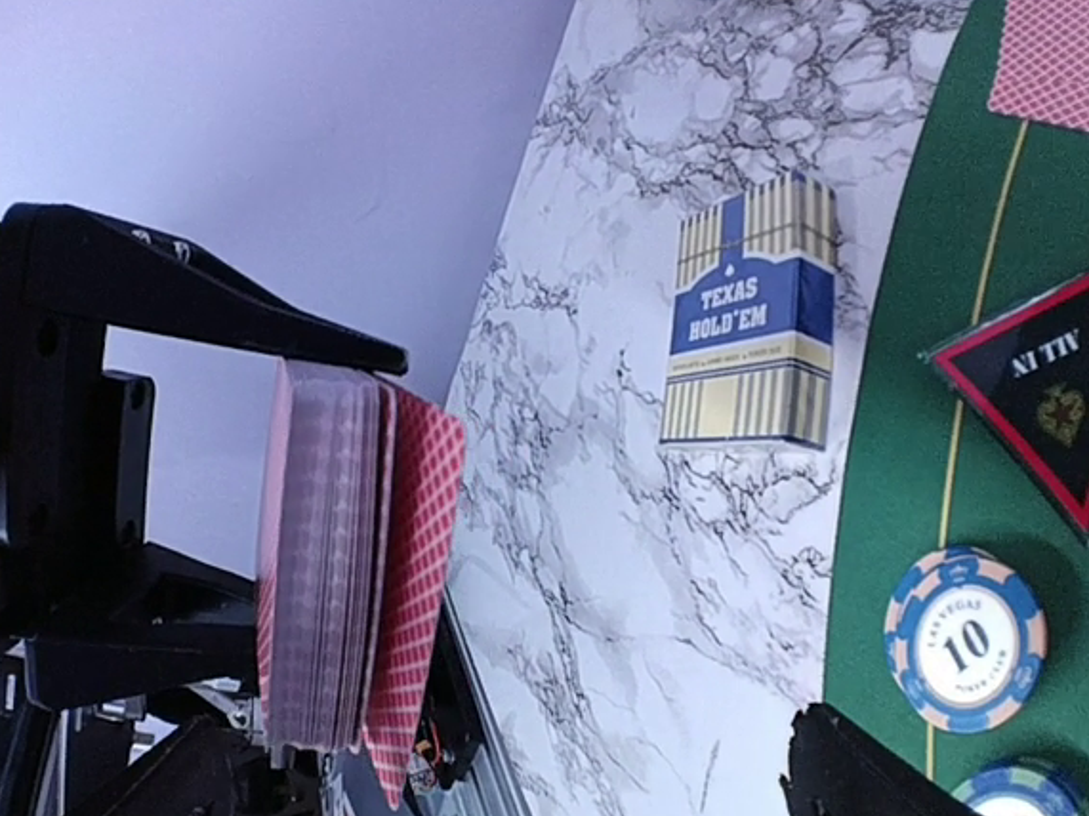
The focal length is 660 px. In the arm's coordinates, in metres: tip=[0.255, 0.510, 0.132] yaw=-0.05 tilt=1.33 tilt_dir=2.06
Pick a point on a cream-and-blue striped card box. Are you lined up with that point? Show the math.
Cream-and-blue striped card box: at (752, 361)
Spot straight below the gripper: (911, 721)
Gap right in the image ≈ -0.015 m
Gap up in the image ≈ 0.115 m
Image right, in the arm's axes = (cos(yaw), sin(yaw)) = (cos(-0.05), sin(-0.05)) = (0.999, -0.050)
Image up, in the arm's axes = (-sin(yaw), cos(yaw)) = (0.050, 0.999)
Move = gap right × image right + gap up × image up = -0.015 × (0.999, -0.050) + 0.115 × (0.050, 0.999) = (-0.009, 0.116) m
Target = tip + move = (0.255, 0.510) + (-0.009, 0.116) = (0.246, 0.626) m
Length of the move = √((-0.009)² + 0.116²) = 0.116 m
Lined up (within 0.02 m)? 0.116 ≥ 0.02, so no
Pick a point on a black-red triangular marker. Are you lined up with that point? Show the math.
Black-red triangular marker: at (1040, 370)
Spot straight below the gripper: (911, 721)
Gap right in the image ≈ 0.065 m
Gap up in the image ≈ 0.063 m
Image right, in the arm's axes = (cos(yaw), sin(yaw)) = (cos(-0.05), sin(-0.05)) = (0.999, -0.050)
Image up, in the arm's axes = (-sin(yaw), cos(yaw)) = (0.050, 0.999)
Move = gap right × image right + gap up × image up = 0.065 × (0.999, -0.050) + 0.063 × (0.050, 0.999) = (0.068, 0.060) m
Target = tip + move = (0.255, 0.510) + (0.068, 0.060) = (0.323, 0.570) m
Length of the move = √(0.068² + 0.060²) = 0.091 m
Lined up (within 0.02 m)? 0.091 ≥ 0.02, so no
